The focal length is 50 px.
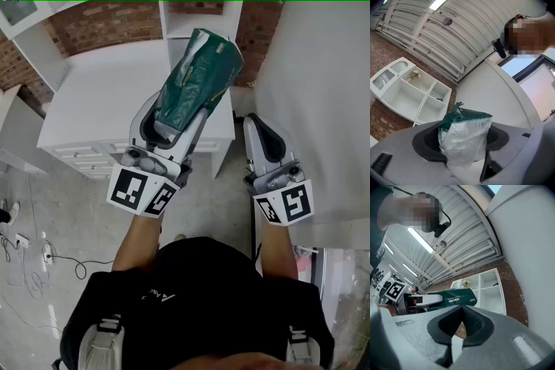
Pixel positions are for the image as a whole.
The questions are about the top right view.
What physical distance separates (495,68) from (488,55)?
72.9cm

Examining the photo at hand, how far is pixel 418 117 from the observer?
0.578 meters

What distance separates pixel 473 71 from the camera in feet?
4.936

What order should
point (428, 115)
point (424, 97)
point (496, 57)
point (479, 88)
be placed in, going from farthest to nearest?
point (496, 57), point (479, 88), point (428, 115), point (424, 97)

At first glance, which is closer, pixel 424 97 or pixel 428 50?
pixel 424 97

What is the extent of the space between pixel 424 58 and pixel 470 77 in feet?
4.348

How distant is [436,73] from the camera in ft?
4.398

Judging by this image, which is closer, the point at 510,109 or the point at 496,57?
the point at 510,109

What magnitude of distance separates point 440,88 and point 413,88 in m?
0.450

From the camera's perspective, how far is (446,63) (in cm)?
139.0

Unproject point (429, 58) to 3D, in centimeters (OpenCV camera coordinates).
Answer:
(-79.6, -84.5, 108.0)

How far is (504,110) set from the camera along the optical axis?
436 millimetres

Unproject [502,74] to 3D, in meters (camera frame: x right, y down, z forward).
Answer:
(0.550, -0.244, 0.628)

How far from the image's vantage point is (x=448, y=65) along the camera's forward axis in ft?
4.795

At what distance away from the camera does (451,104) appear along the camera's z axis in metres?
1.193

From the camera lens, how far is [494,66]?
2.802 ft

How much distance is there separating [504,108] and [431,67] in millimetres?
1743
